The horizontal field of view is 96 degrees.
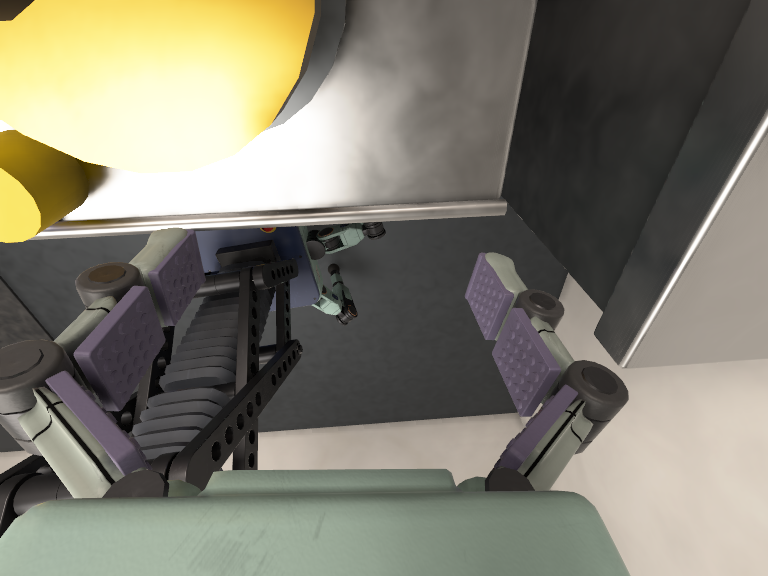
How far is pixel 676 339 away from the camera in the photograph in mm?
414

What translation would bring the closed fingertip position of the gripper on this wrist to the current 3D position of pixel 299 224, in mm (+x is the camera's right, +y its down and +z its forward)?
(-62, -49, 183)

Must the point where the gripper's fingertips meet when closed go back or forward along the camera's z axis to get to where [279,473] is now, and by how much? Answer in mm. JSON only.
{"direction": "back", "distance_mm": 86}

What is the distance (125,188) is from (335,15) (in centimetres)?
22.7

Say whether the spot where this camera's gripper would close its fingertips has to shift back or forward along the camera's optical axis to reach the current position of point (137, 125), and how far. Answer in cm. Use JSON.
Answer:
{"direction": "forward", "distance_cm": 2.0}

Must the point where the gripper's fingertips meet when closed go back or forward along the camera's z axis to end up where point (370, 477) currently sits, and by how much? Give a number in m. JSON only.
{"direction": "back", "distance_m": 0.085}

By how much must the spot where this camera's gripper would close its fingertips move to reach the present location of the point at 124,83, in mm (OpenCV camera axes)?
(-95, -78, 10)

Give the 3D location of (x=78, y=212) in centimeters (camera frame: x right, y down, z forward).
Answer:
(-27.5, -6.8, 31.2)

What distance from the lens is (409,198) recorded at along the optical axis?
12.84 inches

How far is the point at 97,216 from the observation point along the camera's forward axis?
0.316 metres

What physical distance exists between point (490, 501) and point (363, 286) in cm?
140.9

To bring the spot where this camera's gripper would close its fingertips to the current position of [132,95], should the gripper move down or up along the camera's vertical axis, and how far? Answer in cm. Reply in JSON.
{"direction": "up", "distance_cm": 7.5}

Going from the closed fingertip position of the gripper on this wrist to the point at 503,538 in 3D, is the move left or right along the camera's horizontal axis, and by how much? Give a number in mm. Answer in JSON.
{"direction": "right", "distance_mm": 32}

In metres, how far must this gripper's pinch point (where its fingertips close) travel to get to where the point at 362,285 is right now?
1.314

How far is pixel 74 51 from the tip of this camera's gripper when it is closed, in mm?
140

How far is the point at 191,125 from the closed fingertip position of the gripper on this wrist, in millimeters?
100

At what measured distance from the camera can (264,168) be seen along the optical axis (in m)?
0.300

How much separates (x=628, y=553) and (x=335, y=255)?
149.9 centimetres

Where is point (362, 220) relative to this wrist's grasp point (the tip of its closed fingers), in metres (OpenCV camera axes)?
(-0.004, -0.053, 0.185)

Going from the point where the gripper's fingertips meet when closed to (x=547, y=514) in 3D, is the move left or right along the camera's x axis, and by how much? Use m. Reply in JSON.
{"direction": "right", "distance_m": 0.039}
